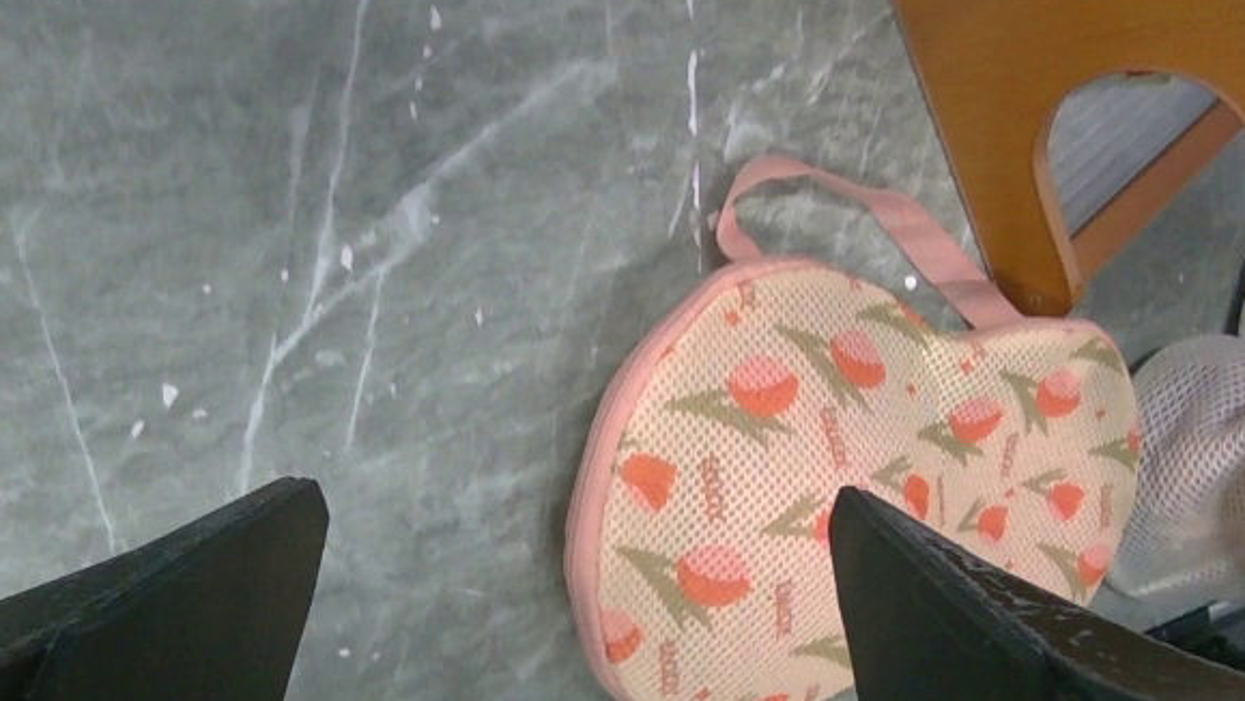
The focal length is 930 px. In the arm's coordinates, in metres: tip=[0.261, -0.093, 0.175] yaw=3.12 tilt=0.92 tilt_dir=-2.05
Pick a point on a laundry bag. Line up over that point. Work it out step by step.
Laundry bag: pixel (794, 394)
Going straight down, the gripper lands at: (323, 398)
Offset right in the image ≈ 0.153 m
Offset up in the image ≈ 0.000 m
Image right, in the arm's axes = (cos(yaw), sin(yaw)) = (cos(3.12), sin(3.12)) = (-1.000, 0.022)
Image up, in the arm's axes = (-sin(yaw), cos(yaw)) = (-0.022, -1.000)
Move = offset right × image right + offset up × image up = 0.153 × (-1.000, 0.022) + 0.000 × (-0.022, -1.000) = (-0.153, 0.003) m
New position = tip + move = (0.261, -0.093) + (-0.153, 0.003) = (0.108, -0.090) m
Distance to move = √((-0.153)² + 0.003²) = 0.153 m
Lined up before moving (within 0.02 m)? 0.153 ≥ 0.02, so no
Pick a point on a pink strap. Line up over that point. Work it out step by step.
Pink strap: pixel (914, 231)
Going straight down, the gripper lands at: (323, 398)
Offset right in the image ≈ 0.251 m
Offset up in the image ≈ 0.064 m
Image right, in the arm's axes = (cos(yaw), sin(yaw)) = (cos(3.12), sin(3.12)) = (-1.000, 0.022)
Image up, in the arm's axes = (-sin(yaw), cos(yaw)) = (-0.022, -1.000)
Move = offset right × image right + offset up × image up = 0.251 × (-1.000, 0.022) + 0.064 × (-0.022, -1.000) = (-0.252, -0.058) m
New position = tip + move = (0.261, -0.093) + (-0.252, -0.058) = (0.009, -0.151) m
Distance to move = √((-0.252)² + (-0.058)²) = 0.259 m
Lined up before moving (within 0.02 m)? 0.259 ≥ 0.02, so no
